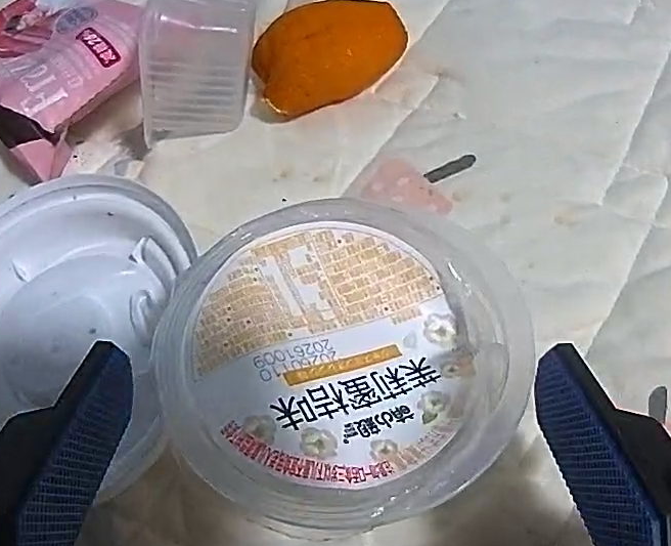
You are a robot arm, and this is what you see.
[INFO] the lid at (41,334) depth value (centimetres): 16.6
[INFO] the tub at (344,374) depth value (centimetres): 11.5
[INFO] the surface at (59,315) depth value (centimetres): 16.8
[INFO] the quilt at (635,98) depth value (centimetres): 17.2
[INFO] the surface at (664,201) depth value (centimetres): 15.4
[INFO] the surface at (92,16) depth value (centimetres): 19.4
